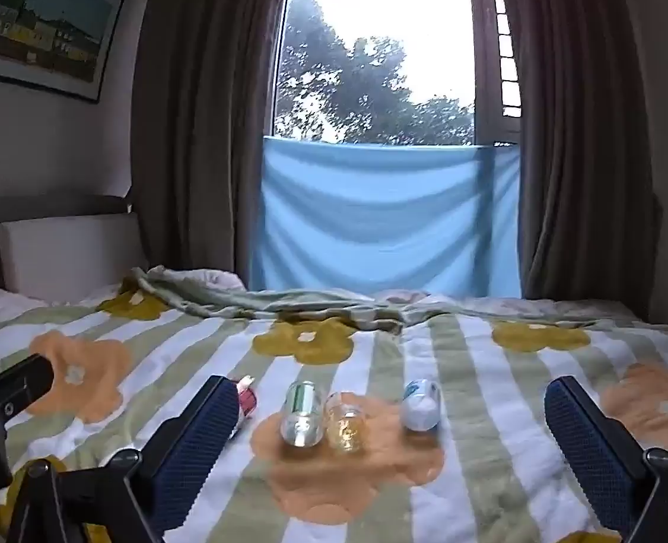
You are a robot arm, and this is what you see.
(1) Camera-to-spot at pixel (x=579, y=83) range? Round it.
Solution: About 3ft.
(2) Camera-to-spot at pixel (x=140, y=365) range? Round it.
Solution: About 2ft.
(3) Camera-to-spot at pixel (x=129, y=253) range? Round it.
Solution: About 4ft.
